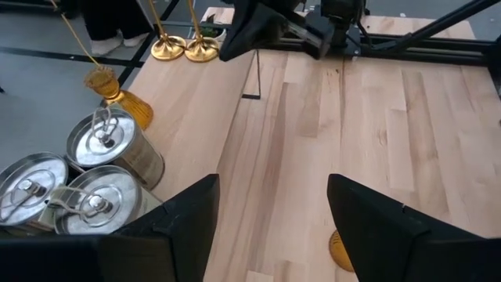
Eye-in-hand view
On the horizontal axis of the image, the gripper is positioned relative to the silvery cylinder @ (112, 143) on the right.
Compared with the brass candle stick holder @ (169, 46), the silvery cylinder @ (112, 143) is, in distance from the camera, closer.
The brass candle stick holder @ (169, 46) is out of line with the gripper, and to fix that it must be moved in the image to the right.
best vertical move in the frame to get away from the brass candle stick holder @ (169, 46): down
